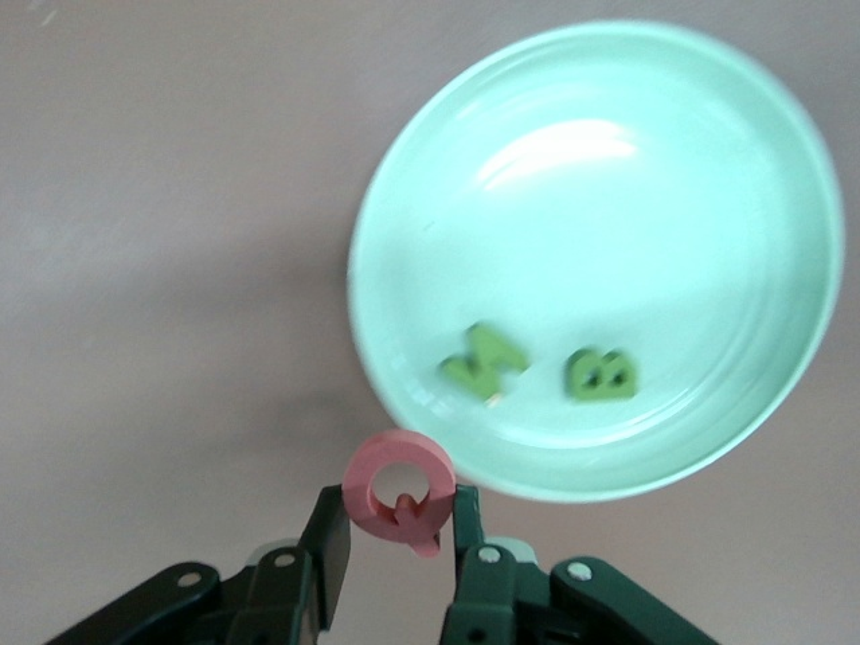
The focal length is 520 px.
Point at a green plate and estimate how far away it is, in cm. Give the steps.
Location: (613, 187)
Endpoints: (418, 114), (777, 404)
Span in pixels = sqrt((777 - 418)^2 + (404 - 114)^2) = 461 px
Actual span: about 19.5 cm
Depth = focal length * actual span / span in pixels = 520 * 19.5 / 461 = 22.0 cm
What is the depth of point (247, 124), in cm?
22.2
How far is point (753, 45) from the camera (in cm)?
21.1
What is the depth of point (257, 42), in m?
0.21
